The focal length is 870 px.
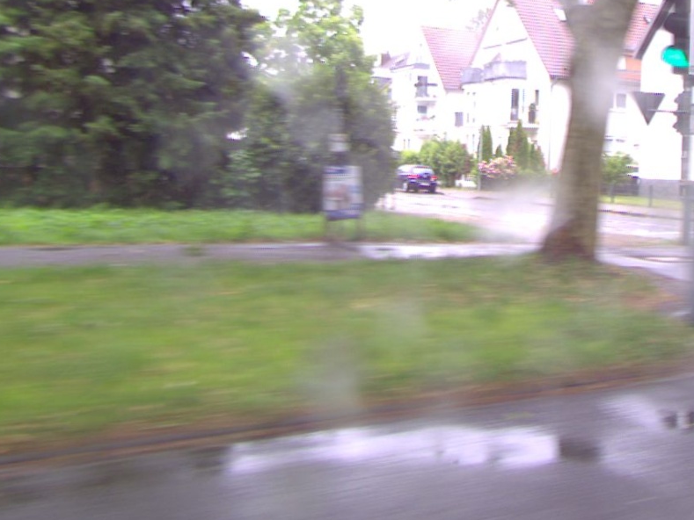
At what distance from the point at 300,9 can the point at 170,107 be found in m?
20.1

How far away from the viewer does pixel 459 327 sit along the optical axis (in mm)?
6776

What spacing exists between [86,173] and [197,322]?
57.2ft

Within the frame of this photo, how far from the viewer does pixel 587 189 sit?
411 inches

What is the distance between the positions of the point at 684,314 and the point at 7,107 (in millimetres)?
19385

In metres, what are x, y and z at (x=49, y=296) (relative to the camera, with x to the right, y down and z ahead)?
(-2.52, 0.28, 8.02)

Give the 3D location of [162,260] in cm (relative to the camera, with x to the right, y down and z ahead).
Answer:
(-202, -1, 1017)

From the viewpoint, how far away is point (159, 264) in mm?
9603

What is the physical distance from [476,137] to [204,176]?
26506 mm

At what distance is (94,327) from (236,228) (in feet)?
24.2

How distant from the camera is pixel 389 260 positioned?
10.3 meters

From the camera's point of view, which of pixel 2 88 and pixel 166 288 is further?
pixel 2 88

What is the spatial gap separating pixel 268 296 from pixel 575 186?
4.38 metres

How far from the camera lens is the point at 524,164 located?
155 feet

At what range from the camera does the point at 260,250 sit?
11.0m

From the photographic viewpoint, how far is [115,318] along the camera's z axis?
7.12 meters

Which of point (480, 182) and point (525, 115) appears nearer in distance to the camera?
point (480, 182)

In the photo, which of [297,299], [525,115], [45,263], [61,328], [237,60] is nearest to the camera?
[61,328]

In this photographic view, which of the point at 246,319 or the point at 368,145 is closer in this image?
the point at 246,319

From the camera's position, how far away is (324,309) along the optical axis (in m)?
7.42

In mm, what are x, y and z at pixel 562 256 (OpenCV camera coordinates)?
(2595, -35, 10212)

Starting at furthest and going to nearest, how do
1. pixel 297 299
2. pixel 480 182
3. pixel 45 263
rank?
pixel 480 182
pixel 45 263
pixel 297 299

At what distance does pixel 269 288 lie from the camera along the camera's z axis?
837cm
